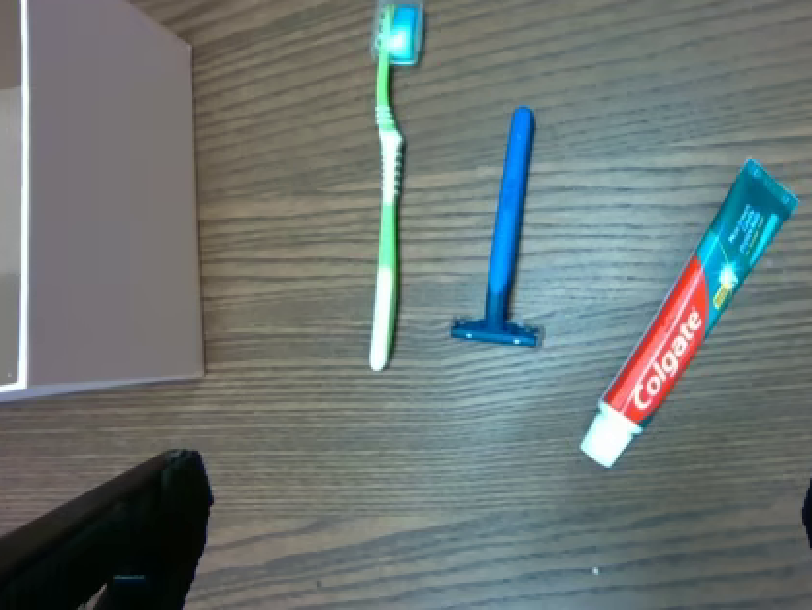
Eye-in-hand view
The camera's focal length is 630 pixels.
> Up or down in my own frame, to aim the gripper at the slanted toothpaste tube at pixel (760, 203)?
down
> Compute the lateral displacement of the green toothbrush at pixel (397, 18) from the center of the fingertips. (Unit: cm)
left by 5.3 cm
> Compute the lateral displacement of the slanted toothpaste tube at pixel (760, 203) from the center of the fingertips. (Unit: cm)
right by 11.4 cm
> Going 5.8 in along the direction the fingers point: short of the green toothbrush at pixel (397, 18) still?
yes
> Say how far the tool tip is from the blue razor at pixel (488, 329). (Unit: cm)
~19.7 cm
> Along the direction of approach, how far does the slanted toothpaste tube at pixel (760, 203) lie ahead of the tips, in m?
~0.190 m
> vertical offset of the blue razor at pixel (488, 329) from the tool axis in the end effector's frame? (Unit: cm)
down by 8.0 cm
